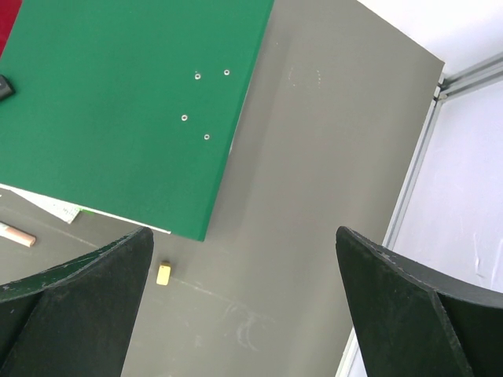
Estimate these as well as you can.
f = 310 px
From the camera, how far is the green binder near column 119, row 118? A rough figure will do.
approx. 35 centimeters
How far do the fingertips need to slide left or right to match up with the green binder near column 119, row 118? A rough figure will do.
left 15 centimeters
